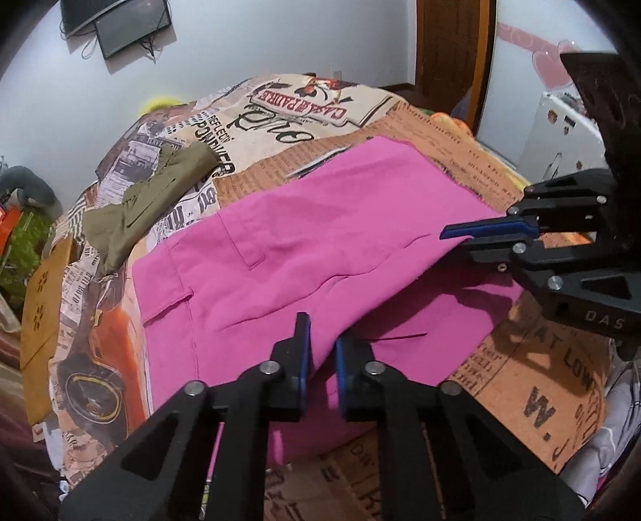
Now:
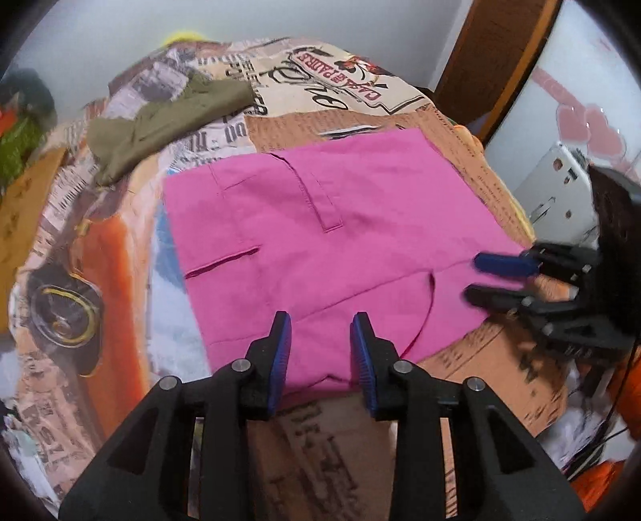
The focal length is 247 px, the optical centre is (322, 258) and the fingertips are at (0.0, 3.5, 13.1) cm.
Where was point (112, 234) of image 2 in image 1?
[118, 322]
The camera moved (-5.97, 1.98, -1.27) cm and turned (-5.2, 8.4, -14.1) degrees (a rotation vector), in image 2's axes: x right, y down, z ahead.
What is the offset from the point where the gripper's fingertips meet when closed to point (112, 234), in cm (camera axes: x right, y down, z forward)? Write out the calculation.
Same point in image 1: (118, 322)
Lens distortion: too large to triangulate
Estimated depth ≈ 19.4 cm
Right of the camera ≈ -22.7 cm
Down from the camera ≈ -2.5 cm
Offset = (right, down, depth) - fingertips = (-22.7, -2.5, 19.4) - (0.0, 3.5, 13.1) = (-22.7, -6.0, 6.3) cm
Between the fingers? no
